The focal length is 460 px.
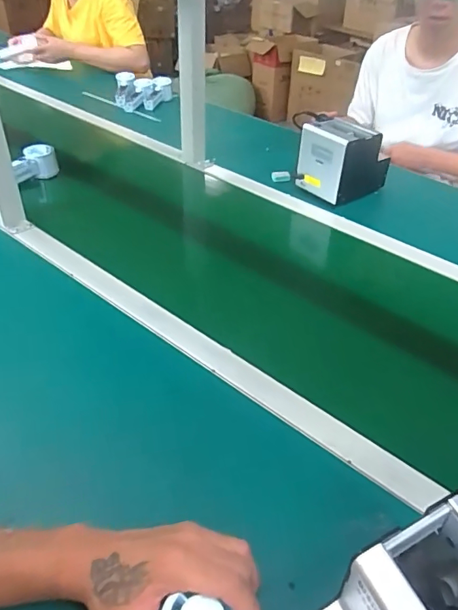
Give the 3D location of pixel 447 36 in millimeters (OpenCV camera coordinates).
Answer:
(512, -631, 979)

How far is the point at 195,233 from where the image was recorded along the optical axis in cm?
89.1

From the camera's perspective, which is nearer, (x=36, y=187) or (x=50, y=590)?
(x=50, y=590)

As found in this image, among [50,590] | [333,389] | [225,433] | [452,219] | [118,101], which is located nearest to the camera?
[50,590]

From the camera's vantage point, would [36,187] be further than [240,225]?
No

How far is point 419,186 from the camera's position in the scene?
1.087m

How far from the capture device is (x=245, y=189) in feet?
3.439

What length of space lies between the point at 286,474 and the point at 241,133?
0.987 meters

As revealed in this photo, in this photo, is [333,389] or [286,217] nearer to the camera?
[333,389]

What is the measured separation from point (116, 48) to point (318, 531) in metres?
1.668

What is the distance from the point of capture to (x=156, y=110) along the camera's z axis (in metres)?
1.437

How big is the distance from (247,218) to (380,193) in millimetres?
329

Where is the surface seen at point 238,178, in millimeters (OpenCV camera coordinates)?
(29, -302, 1067)

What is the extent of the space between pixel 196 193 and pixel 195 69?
286 millimetres

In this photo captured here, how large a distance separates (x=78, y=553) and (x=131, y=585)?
5.6 centimetres

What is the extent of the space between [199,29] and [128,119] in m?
0.543

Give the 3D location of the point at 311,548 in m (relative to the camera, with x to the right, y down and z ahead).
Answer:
(0.087, 0.243, 0.479)

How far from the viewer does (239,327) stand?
82.1 centimetres

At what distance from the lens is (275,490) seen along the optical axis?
53.4 cm

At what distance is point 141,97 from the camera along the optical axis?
1.382 metres

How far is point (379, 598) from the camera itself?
0.286 m

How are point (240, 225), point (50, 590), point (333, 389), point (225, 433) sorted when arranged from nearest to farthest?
1. point (50, 590)
2. point (225, 433)
3. point (333, 389)
4. point (240, 225)

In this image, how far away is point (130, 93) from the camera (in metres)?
1.383
